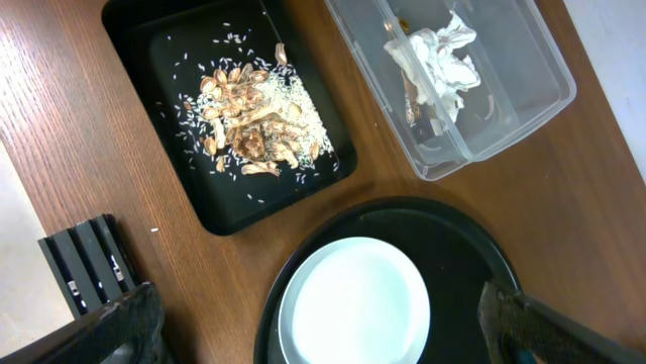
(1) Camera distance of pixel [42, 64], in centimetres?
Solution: It's roughly 34.0 cm from the lens.
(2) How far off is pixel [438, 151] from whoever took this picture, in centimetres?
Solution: Its depth is about 44.4 cm.
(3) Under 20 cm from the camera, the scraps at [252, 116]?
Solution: no
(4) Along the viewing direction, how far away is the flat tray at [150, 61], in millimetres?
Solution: It's 366 mm away.
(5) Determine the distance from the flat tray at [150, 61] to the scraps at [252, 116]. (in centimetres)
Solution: I get 12.8 cm.
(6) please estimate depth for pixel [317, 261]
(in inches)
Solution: Roughly 15.3 in.
